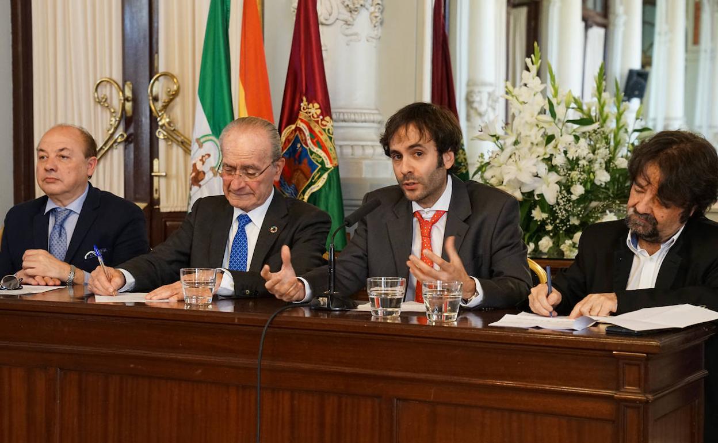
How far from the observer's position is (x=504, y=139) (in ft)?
12.7

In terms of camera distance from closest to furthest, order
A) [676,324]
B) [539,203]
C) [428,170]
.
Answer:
[676,324] → [428,170] → [539,203]

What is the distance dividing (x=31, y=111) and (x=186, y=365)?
3.46 m

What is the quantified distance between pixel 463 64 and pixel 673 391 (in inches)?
144

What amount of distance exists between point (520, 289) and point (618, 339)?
2.68ft

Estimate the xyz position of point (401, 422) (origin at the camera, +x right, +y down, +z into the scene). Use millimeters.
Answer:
(102, 482, 2230)

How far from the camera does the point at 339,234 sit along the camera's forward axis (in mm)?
4238

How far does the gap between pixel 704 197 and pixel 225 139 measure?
5.45 ft

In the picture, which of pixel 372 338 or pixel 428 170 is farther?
pixel 428 170

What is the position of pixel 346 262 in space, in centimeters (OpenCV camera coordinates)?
(-4, 14, 306)

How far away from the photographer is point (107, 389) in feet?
8.40

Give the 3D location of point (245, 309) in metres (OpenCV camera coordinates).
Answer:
(-0.31, 0.24, 2.52)

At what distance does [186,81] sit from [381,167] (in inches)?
47.9

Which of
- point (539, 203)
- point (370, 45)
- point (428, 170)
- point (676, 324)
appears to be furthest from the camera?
point (370, 45)

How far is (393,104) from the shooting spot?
186 inches

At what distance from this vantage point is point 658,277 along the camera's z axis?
263cm

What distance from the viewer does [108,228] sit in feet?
11.6

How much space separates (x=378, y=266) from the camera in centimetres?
304

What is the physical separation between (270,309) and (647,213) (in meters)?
1.09

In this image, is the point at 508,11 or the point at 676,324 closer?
the point at 676,324

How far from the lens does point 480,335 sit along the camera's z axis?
2102 mm

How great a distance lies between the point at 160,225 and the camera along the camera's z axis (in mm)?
5195
